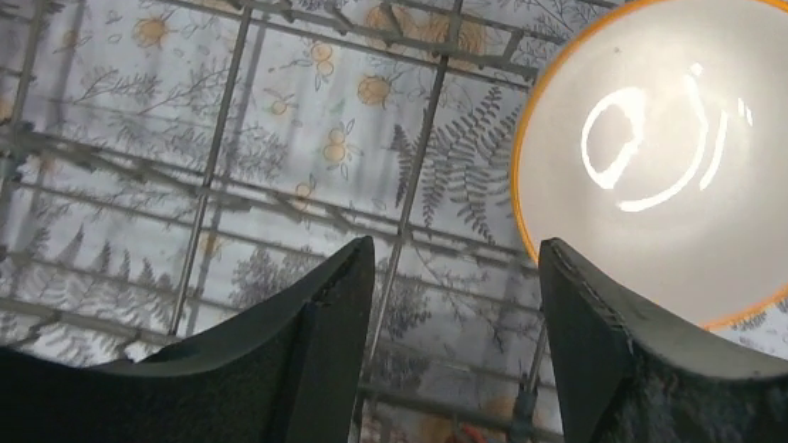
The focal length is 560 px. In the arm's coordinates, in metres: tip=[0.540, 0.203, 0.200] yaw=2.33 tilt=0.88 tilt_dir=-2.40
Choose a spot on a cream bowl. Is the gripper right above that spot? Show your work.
Cream bowl: at (692, 144)
Spot straight below the gripper: (454, 205)
Gap right in the image ≈ 0.081 m
Gap up in the image ≈ 0.028 m
Image right, in the arm's axes = (cos(yaw), sin(yaw)) = (cos(2.33), sin(2.33)) = (-0.688, 0.725)
Image up, in the arm's axes = (-sin(yaw), cos(yaw)) = (-0.725, -0.688)
Move = gap right · image right + gap up · image up = 0.081 · (-0.688, 0.725) + 0.028 · (-0.725, -0.688) = (-0.076, 0.039) m
Target = tip + move = (0.540, 0.203) + (-0.076, 0.039) = (0.464, 0.242) m
Distance to move = √((-0.076)² + 0.039²) = 0.085 m
Lined up (within 0.02 m)? 0.085 ≥ 0.02, so no
